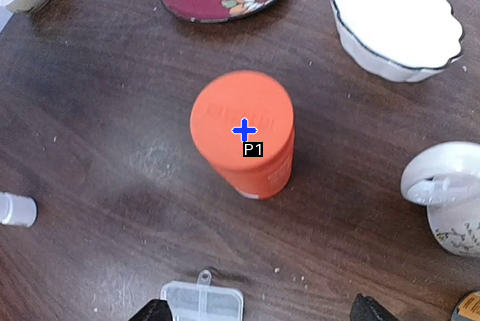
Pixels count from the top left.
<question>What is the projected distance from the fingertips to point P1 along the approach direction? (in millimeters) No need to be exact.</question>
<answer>65 mm</answer>
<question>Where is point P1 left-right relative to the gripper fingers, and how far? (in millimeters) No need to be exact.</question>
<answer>8 mm left</answer>
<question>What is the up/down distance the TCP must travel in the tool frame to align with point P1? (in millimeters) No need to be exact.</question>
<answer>49 mm up</answer>
